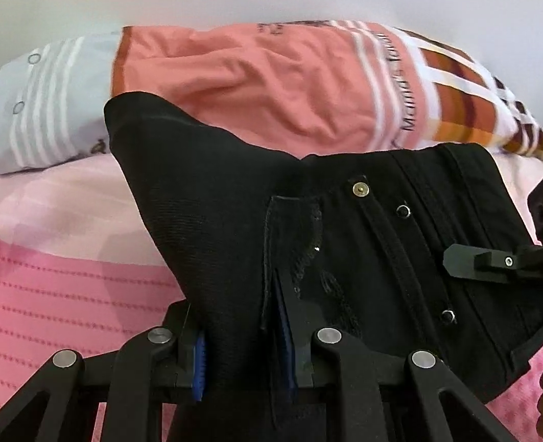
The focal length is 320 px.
The z-distance from the camera to the black pants at (x=349, y=236) is 16.8cm.
Measured from the camera, the farther of the spot at (x=485, y=46) and the spot at (x=221, y=47) is the spot at (x=485, y=46).
Measured from the camera, the spot at (x=57, y=34) sits behind the spot at (x=35, y=123) by 6.3cm.
